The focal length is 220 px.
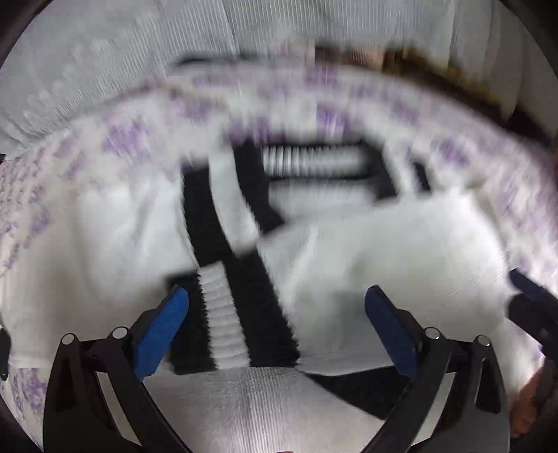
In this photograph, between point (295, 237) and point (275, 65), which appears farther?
point (275, 65)

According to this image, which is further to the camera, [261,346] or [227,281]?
[227,281]

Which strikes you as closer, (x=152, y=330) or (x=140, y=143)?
(x=152, y=330)

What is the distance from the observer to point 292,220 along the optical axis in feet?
0.483

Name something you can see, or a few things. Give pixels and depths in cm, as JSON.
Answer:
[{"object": "small white knit garment", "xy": [401, 251], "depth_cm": 12.6}]

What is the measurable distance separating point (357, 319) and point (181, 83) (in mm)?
351

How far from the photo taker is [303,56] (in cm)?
31.1

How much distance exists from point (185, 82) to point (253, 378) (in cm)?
35.3

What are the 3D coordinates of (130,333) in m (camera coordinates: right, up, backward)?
(-0.057, -0.041, -0.062)

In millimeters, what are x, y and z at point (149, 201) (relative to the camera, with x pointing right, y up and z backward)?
(-100, 22, -148)

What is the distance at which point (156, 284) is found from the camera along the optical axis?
0.115 meters

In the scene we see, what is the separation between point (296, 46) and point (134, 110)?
0.306 meters

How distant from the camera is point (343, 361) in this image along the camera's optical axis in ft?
0.309

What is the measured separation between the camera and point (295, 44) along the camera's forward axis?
11.42 inches

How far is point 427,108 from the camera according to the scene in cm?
19.5

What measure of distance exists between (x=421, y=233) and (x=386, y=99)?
187mm

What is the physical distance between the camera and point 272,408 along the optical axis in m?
0.080

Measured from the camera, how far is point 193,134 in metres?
0.198
